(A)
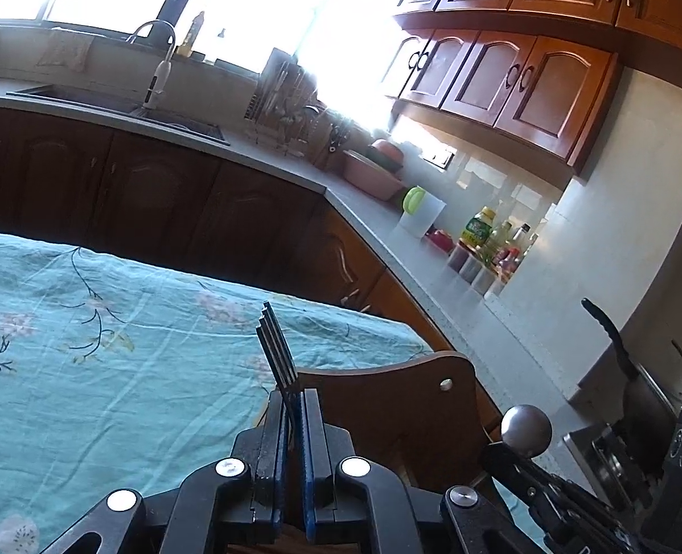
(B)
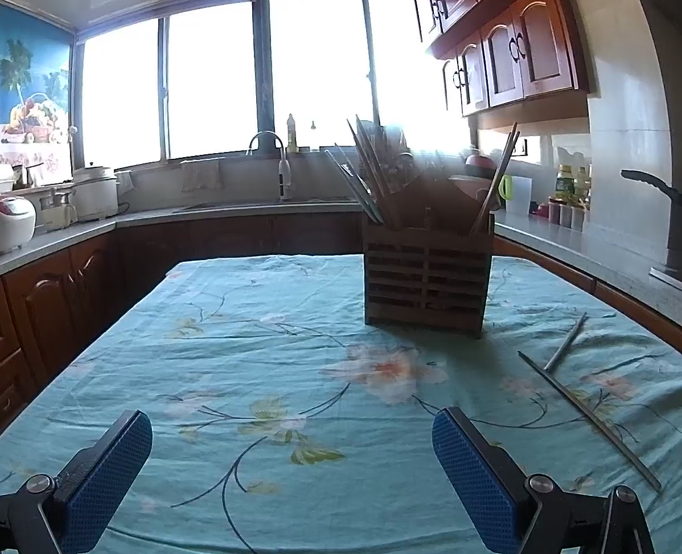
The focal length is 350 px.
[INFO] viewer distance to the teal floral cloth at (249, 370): 0.31 m
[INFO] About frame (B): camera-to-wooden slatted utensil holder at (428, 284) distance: 0.38 m
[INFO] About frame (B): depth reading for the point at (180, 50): 1.77 m
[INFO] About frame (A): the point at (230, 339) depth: 0.36 m
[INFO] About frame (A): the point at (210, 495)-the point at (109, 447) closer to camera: the point at (210, 495)
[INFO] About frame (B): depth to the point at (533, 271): 0.66 m
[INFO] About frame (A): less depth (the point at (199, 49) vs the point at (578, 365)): the point at (578, 365)
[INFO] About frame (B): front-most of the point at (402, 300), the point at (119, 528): the point at (119, 528)
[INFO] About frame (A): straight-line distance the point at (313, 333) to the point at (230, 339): 0.12 m
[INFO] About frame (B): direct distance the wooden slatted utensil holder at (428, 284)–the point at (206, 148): 2.00 m
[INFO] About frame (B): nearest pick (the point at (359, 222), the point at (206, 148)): the point at (359, 222)
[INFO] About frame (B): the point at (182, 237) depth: 1.37 m
